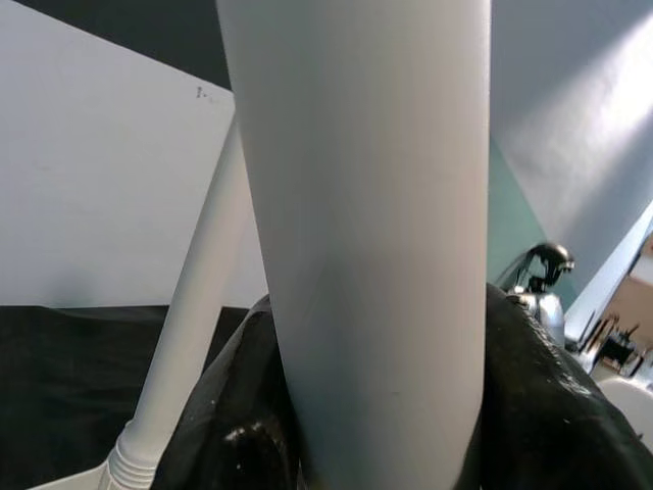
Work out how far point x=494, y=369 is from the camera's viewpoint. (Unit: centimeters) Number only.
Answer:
6.1
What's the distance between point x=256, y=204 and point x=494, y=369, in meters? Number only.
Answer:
0.043
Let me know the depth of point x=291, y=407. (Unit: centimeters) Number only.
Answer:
6.4
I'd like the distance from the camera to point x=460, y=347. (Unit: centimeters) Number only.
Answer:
5.8
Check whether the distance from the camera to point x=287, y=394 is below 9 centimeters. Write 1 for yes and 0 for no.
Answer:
1
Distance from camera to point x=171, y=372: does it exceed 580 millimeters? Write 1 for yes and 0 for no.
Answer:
0
